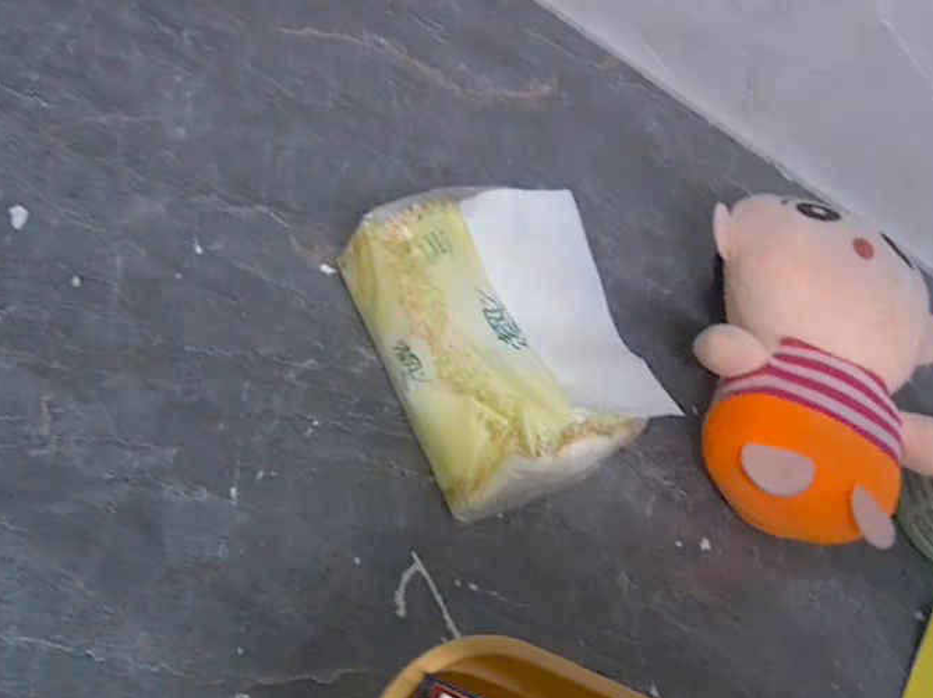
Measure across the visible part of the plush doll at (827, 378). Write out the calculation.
Real size ≈ 15.8 cm
Edge pixels: (813, 201), (840, 543)
Size in pixels = √((840 − 813)² + (543 − 201)²) = 343 px
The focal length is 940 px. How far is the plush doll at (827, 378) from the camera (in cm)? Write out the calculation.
Depth = focal length × real size ÷ size in pixels = 940 × 15.8 ÷ 343 = 43.3 cm
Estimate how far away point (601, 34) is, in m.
0.633
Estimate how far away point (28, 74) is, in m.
0.409
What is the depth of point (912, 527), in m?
0.503
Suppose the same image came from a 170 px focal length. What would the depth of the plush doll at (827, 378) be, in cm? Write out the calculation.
Depth = focal length × real size ÷ size in pixels = 170 × 15.8 ÷ 343 = 7.8 cm
